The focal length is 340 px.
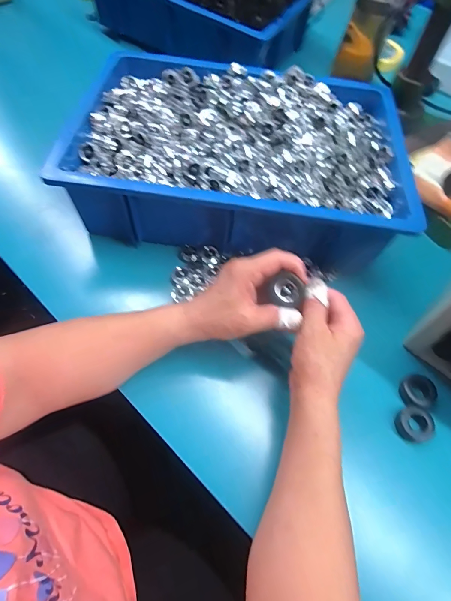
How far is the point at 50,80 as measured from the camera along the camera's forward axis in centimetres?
100.9

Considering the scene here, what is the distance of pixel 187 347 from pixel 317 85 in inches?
17.98

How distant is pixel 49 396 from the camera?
1.129ft

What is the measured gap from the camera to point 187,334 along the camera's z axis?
1.159 ft

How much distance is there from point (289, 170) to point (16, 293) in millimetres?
596

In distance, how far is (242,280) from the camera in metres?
0.336

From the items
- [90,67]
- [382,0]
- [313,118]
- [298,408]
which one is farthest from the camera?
[90,67]

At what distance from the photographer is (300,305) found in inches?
13.67

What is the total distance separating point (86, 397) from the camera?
1.190 ft

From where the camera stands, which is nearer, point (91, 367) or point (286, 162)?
point (91, 367)

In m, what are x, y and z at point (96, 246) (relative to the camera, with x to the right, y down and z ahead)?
(-0.190, -0.080, 0.504)

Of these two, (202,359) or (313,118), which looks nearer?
(202,359)

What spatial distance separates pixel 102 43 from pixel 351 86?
720mm

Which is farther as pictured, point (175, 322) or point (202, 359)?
point (202, 359)

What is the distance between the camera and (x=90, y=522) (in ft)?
1.234

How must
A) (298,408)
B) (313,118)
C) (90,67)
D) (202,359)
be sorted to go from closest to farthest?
1. (298,408)
2. (202,359)
3. (313,118)
4. (90,67)

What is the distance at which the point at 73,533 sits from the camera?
338mm

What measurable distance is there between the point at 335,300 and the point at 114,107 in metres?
0.410

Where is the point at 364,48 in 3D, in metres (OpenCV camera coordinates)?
(0.285, -0.518, 0.700)

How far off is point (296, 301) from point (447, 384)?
0.223m

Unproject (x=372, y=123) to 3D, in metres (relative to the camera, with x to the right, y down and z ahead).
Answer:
(0.232, -0.279, 0.538)

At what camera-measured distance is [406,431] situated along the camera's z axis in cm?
37.4

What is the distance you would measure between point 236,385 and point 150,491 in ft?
0.816
